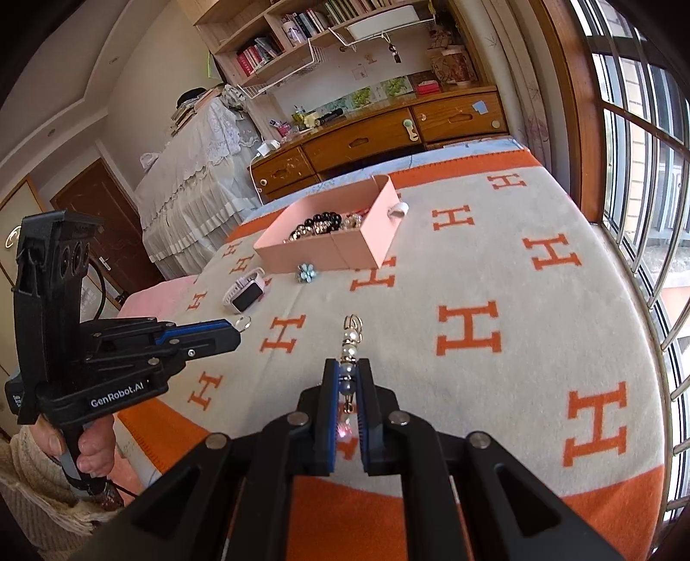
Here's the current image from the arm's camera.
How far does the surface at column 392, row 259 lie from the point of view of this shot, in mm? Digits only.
265
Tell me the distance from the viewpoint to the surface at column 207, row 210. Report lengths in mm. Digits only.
1328
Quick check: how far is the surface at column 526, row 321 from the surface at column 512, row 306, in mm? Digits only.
18
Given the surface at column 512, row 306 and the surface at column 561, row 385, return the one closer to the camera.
surface at column 561, row 385
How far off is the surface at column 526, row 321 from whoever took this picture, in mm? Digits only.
153
